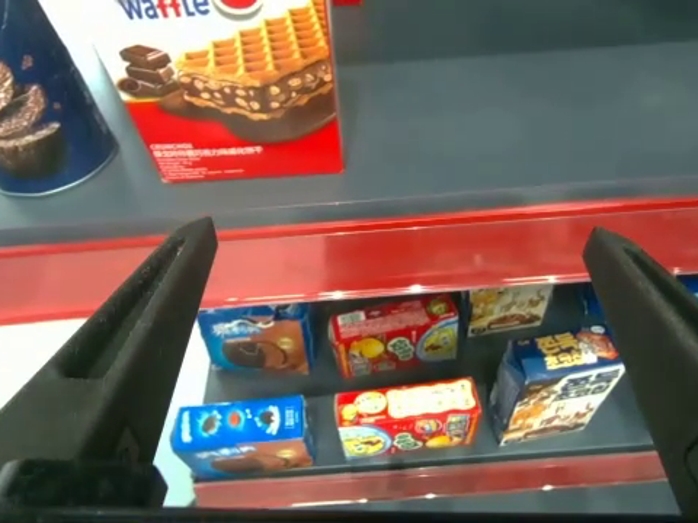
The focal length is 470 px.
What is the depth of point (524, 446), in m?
0.547
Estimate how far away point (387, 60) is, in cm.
30.7
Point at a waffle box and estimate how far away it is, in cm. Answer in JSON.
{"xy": [218, 64], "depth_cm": 19.3}
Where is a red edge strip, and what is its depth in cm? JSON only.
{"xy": [612, 469], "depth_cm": 55.8}
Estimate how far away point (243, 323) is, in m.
0.579
